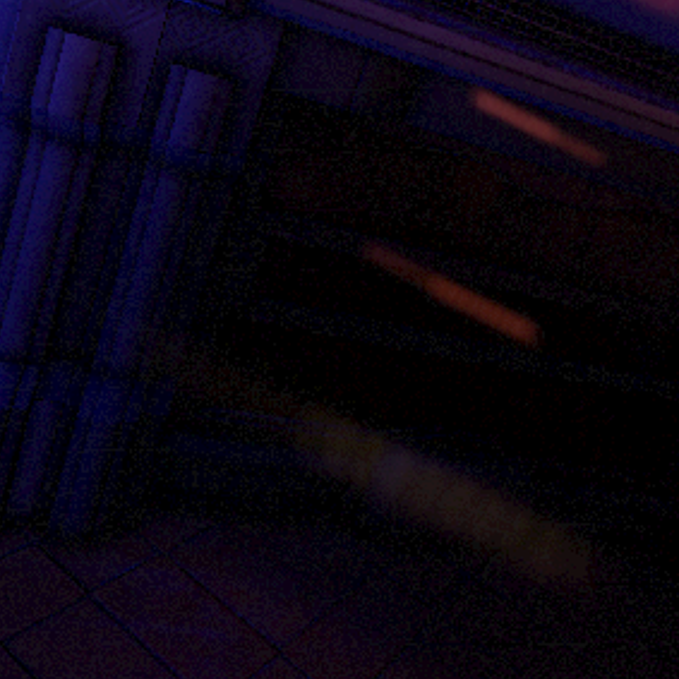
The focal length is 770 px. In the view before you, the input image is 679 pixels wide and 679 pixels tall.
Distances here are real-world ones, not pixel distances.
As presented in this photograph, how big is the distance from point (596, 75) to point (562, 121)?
0.85 metres

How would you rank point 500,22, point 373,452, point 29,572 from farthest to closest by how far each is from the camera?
1. point 373,452
2. point 29,572
3. point 500,22

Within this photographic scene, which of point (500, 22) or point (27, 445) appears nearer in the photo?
point (500, 22)

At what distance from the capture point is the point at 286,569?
4920mm

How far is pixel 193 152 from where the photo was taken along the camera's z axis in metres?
3.81

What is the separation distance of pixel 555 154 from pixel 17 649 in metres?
3.64

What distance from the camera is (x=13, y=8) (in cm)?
383

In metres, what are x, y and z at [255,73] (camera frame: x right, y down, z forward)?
(-0.40, -1.32, 3.76)

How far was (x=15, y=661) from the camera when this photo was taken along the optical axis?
408 cm

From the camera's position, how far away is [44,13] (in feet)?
11.7

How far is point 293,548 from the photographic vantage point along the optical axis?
5090mm

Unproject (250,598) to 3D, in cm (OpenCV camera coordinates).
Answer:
(-41, 134, 467)

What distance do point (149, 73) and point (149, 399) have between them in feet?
5.87

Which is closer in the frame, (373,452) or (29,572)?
(29,572)

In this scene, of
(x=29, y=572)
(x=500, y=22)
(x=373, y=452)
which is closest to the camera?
(x=500, y=22)

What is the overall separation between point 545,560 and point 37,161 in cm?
407

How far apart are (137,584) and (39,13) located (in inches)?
114

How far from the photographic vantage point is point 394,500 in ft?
17.1

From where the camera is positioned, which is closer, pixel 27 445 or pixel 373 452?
pixel 27 445

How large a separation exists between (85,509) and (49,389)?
2.22ft

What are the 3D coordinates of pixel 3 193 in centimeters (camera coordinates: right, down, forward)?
(-158, -76, 410)

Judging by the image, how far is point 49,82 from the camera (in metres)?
3.62

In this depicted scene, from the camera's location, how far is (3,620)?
4.25 meters
